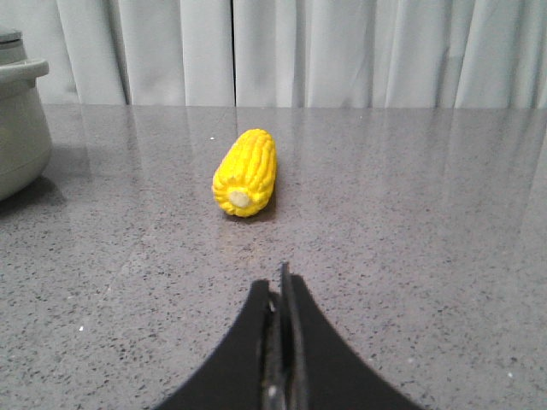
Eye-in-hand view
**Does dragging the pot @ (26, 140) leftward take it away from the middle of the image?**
Yes

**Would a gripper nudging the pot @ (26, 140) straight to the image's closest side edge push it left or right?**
Left

